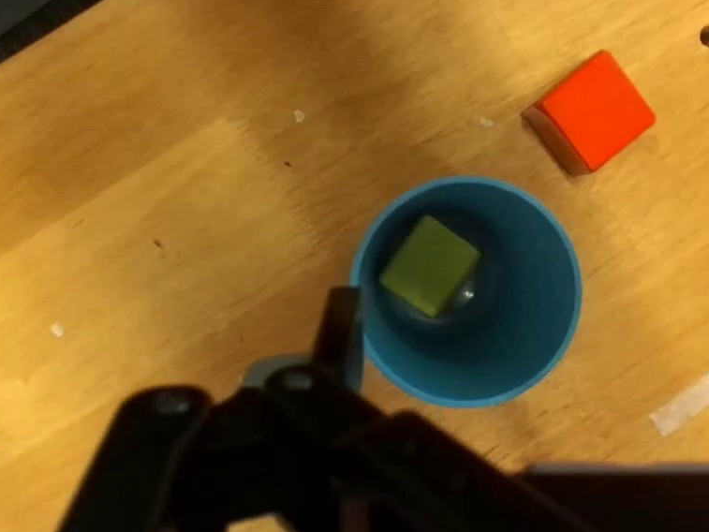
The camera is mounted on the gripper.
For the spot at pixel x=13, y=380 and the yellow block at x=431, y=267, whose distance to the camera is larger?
the spot at pixel x=13, y=380
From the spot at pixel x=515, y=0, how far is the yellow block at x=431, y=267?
around 5.5in
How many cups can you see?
There is one cup in view.
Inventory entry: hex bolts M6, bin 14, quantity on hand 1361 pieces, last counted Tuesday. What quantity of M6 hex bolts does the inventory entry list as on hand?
The entry lists 1361 pieces on hand.
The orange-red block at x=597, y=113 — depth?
around 11.5in
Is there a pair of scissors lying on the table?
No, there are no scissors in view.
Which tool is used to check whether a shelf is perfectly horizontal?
A spirit level
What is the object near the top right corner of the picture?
It is a block with a bright orange-red top.
